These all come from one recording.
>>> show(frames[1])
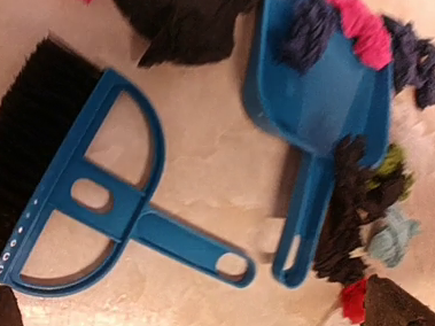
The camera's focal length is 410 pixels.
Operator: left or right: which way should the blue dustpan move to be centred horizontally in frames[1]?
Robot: left
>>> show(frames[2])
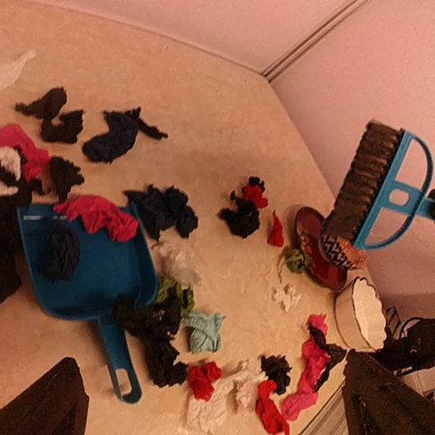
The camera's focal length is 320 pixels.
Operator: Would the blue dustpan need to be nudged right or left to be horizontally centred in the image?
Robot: right
